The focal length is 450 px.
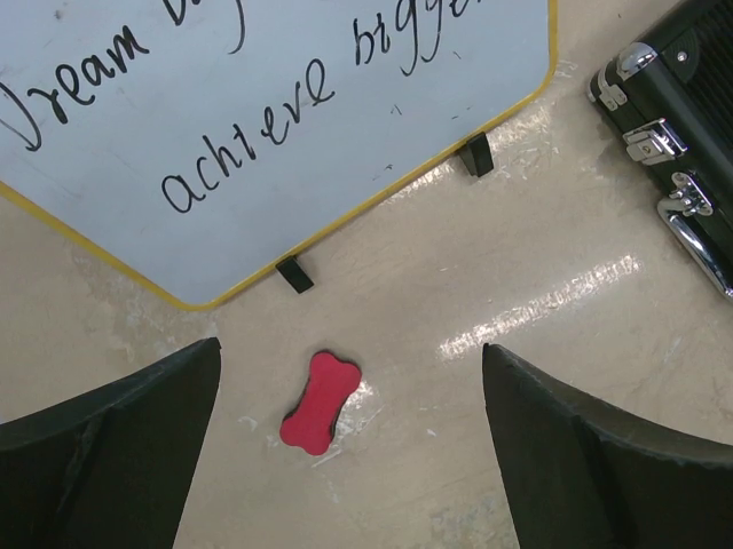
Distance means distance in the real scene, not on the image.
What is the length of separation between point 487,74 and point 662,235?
18.3 centimetres

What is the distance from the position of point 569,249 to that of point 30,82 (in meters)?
0.328

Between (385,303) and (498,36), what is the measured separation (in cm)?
18.7

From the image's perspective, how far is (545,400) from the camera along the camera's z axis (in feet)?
0.313

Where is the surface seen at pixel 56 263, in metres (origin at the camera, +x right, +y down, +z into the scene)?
(-0.234, -0.011, 0.325)

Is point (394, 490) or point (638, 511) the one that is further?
point (394, 490)

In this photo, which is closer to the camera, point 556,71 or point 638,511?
point 638,511

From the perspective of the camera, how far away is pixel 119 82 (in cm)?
19.1

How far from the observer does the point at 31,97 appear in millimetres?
181

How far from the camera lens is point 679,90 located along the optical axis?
0.865 ft

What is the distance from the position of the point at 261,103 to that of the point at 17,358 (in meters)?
0.277

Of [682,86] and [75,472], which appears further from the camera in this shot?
[682,86]

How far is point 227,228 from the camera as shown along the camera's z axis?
0.269 metres

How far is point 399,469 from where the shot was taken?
0.339 meters

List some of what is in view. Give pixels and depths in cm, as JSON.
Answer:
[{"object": "whiteboard", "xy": [286, 103], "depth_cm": 23.1}, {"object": "red eraser", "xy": [321, 402], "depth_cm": 31.7}]

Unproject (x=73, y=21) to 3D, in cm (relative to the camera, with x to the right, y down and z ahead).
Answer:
(-11.6, -9.9, 17.1)

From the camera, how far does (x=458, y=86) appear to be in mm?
271

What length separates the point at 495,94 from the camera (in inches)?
11.27
